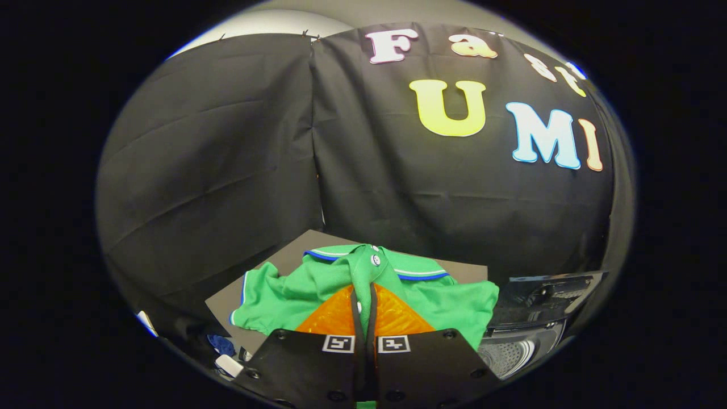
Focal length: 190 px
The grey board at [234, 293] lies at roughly 223 millimeters from the camera.
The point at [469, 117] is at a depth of 576 millimeters.
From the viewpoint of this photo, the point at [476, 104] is 536 millimeters away.
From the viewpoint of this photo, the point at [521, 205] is 586 millimeters away.
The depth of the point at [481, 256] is 758 millimeters.
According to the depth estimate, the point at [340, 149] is 774 millimeters from the camera.
